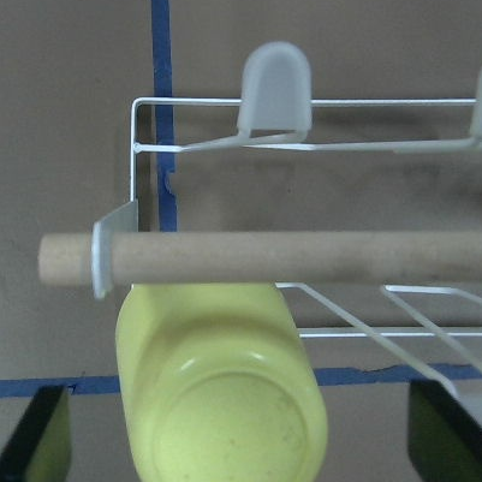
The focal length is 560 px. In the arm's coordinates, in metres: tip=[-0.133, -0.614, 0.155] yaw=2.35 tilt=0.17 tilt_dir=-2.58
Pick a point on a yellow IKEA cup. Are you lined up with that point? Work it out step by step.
Yellow IKEA cup: pixel (221, 398)
Spot straight below the gripper: (234, 394)
Error right in the image ≈ -0.004 m
Error up in the image ≈ 0.001 m
Image right, in the arm's axes = (cos(yaw), sin(yaw)) = (cos(2.35), sin(2.35)) = (-0.703, 0.711)
Image up, in the arm's axes = (-sin(yaw), cos(yaw)) = (-0.711, -0.703)
Move = error right * image right + error up * image up = -0.004 * (-0.703, 0.711) + 0.001 * (-0.711, -0.703) = (0.002, -0.004) m
Goal = tip + move = (-0.133, -0.614) + (0.002, -0.004) = (-0.131, -0.618) m
Distance to move = sqrt(0.002^2 + (-0.004)^2) = 0.004 m
Lined up (within 0.02 m)? 0.004 < 0.02, so yes
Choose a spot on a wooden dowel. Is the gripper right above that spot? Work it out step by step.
Wooden dowel: pixel (243, 256)
Spot straight below the gripper: (234, 394)
Error right in the image ≈ 0.002 m
Error up in the image ≈ 0.040 m
Image right, in the arm's axes = (cos(yaw), sin(yaw)) = (cos(2.35), sin(2.35)) = (-0.703, 0.711)
Image up, in the arm's axes = (-sin(yaw), cos(yaw)) = (-0.711, -0.703)
Move = error right * image right + error up * image up = 0.002 * (-0.703, 0.711) + 0.040 * (-0.711, -0.703) = (-0.030, -0.027) m
Goal = tip + move = (-0.133, -0.614) + (-0.030, -0.027) = (-0.163, -0.641) m
Distance to move = sqrt((-0.030)^2 + (-0.027)^2) = 0.040 m
Lined up (within 0.02 m)? 0.040 >= 0.02, so no
